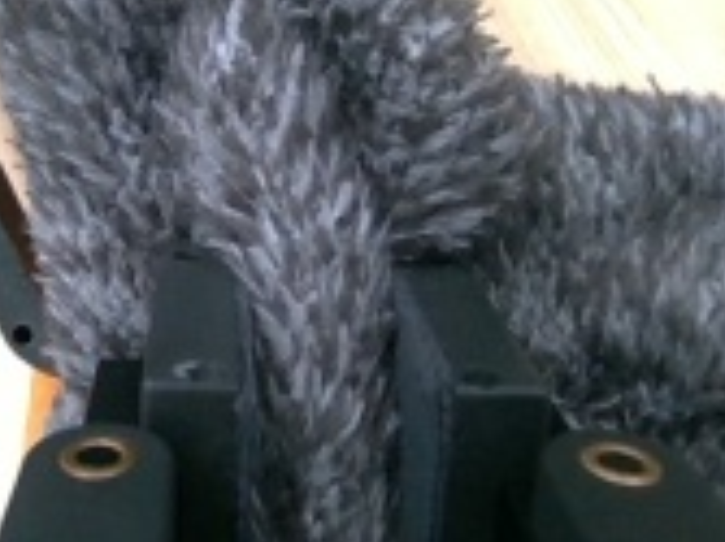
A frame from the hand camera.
**How far off is the surface at (45, 67) from whoever took this picture?
1: 2.7 centimeters
2: 4.8 centimeters
3: 1.5 centimeters
4: 8.7 centimeters**
4

**is the surface at (375, 236) closer than 22 centimeters to the camera
1: No
2: Yes**
2

**Has the surface at (110, 492) got more than 20 centimeters of space between it and the camera?
1: No
2: Yes**
1

**Tell me how far into the scene the surface at (397, 422) sits, measured from the camera.
1: 4.7 centimeters
2: 1.4 centimeters
3: 8.8 centimeters
4: 2.6 centimeters**
3

**What's the range from the camera to the surface at (449, 253)?
1: 18.8 centimeters
2: 13.3 centimeters
3: 9.4 centimeters
4: 6.7 centimeters**
3

**If I drew a straight line from the surface at (375, 236) to the surface at (110, 492), how long would it be?
1: 5.7 centimeters
2: 3.6 centimeters**
2

**how far is the surface at (397, 422) from the surface at (622, 388) in real life
1: 2.6 centimeters
2: 8.8 centimeters
3: 3.9 centimeters
4: 5.9 centimeters**
1

